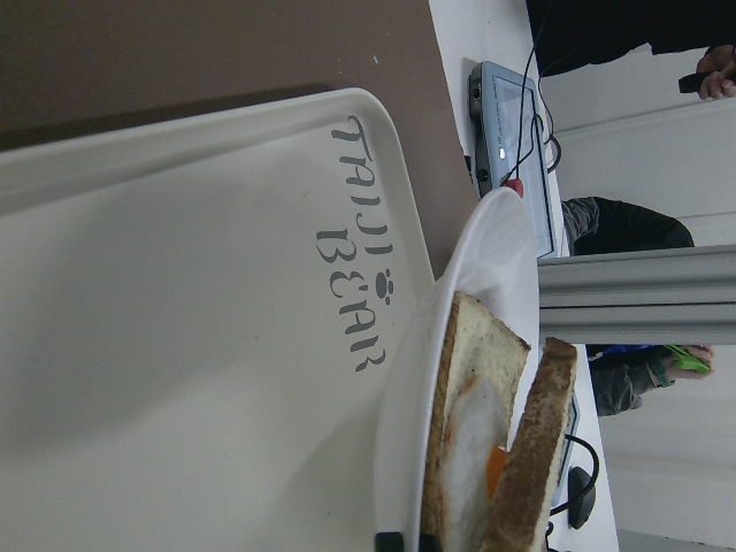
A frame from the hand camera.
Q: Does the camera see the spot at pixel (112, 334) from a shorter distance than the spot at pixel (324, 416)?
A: yes
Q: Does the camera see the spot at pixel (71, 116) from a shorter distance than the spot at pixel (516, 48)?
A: yes
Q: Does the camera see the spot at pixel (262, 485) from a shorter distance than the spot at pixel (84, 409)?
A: no
